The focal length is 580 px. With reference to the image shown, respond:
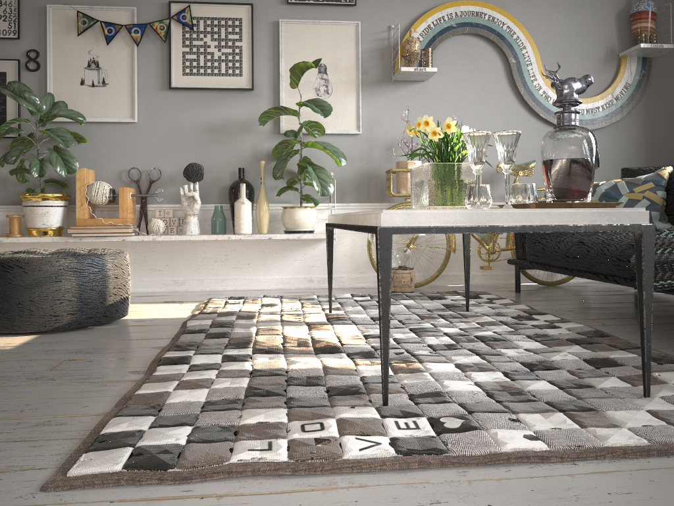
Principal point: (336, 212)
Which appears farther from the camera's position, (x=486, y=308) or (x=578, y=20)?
(x=578, y=20)

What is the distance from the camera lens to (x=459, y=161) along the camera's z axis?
219 centimetres

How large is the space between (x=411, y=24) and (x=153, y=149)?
6.72 ft

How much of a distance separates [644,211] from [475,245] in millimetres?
2760

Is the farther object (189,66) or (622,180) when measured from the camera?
(189,66)

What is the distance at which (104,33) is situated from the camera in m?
3.94

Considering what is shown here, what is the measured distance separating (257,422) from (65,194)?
9.57 ft

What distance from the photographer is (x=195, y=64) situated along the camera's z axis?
404 centimetres

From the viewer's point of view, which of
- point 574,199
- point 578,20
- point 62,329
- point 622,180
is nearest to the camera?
point 574,199

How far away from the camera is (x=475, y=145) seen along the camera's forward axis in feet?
5.50

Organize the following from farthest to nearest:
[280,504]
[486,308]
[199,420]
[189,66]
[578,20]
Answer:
1. [578,20]
2. [189,66]
3. [486,308]
4. [199,420]
5. [280,504]

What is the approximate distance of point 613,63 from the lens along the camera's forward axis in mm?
4394

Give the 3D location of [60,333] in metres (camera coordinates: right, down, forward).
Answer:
(-1.20, 0.52, 2.53)

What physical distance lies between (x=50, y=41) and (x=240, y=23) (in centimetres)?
128

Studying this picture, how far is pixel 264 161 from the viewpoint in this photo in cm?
389

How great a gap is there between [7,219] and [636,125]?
4.56 meters

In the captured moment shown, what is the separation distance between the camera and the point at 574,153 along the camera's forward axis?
1599 mm

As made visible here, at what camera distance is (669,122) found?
175 inches

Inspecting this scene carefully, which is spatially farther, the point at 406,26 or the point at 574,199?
the point at 406,26

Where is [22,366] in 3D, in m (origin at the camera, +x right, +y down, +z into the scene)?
(-1.06, 0.52, 1.96)

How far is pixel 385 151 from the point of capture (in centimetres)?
420

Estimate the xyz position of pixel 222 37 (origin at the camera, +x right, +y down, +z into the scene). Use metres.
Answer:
(-0.80, -1.23, 4.06)

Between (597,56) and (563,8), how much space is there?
44 centimetres
